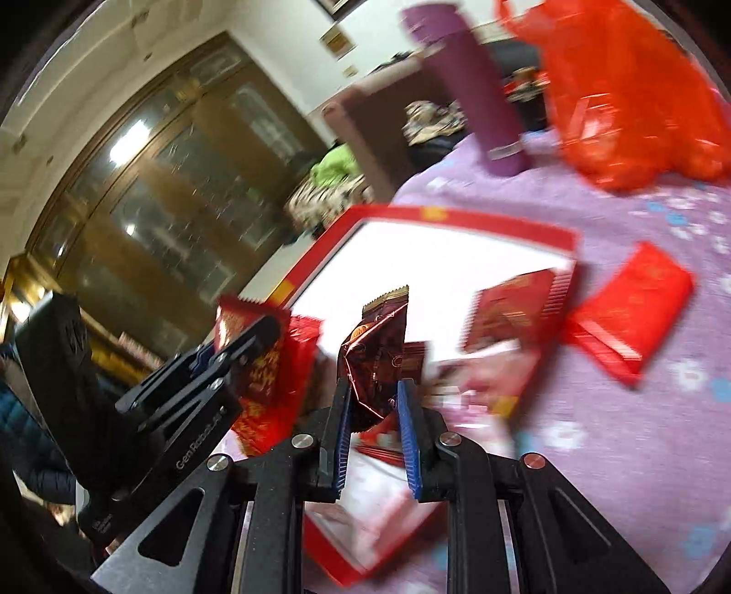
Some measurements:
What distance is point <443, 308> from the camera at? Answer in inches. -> About 8.2 in.
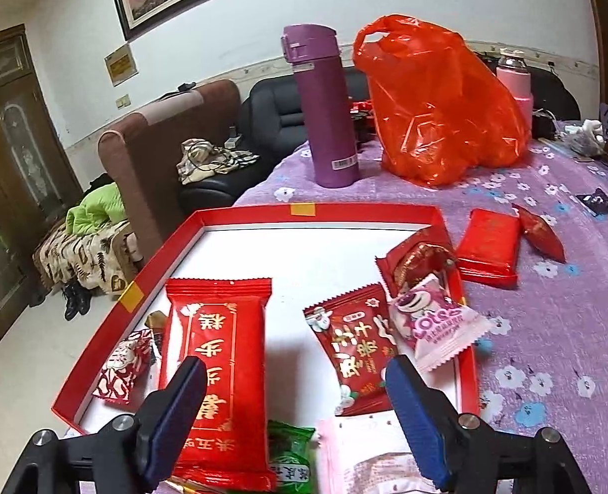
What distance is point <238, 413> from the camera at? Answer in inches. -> About 4.8 in.
